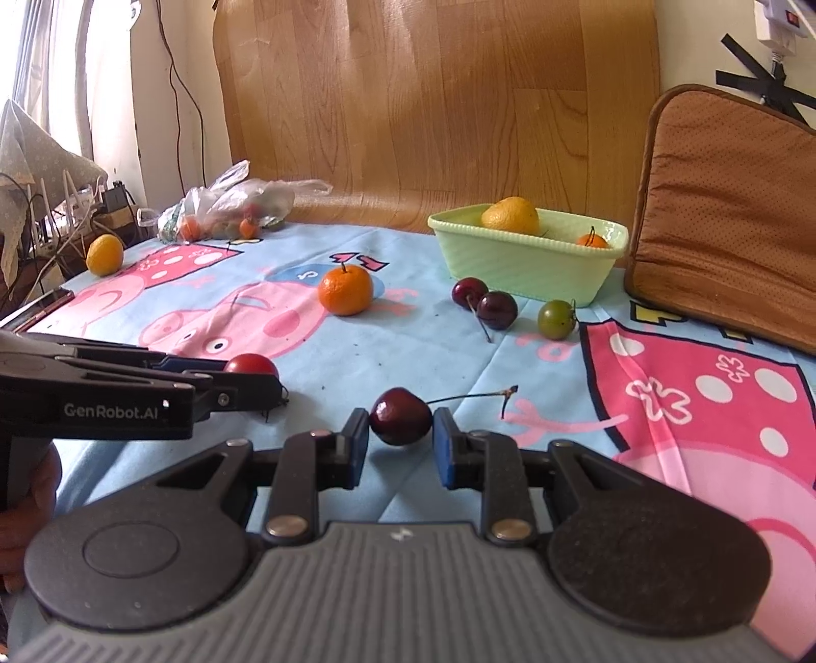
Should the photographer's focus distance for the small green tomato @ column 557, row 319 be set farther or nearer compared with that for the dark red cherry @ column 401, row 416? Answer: farther
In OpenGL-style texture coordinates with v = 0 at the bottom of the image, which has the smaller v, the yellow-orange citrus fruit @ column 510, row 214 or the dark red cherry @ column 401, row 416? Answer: the dark red cherry
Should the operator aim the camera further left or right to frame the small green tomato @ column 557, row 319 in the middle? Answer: right
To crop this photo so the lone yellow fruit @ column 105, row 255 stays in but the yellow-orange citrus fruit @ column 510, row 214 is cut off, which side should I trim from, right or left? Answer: right
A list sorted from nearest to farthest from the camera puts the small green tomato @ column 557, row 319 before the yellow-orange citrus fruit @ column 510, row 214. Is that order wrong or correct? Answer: correct
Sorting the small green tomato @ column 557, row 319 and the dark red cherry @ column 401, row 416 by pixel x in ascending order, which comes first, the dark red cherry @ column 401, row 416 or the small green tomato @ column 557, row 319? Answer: the dark red cherry
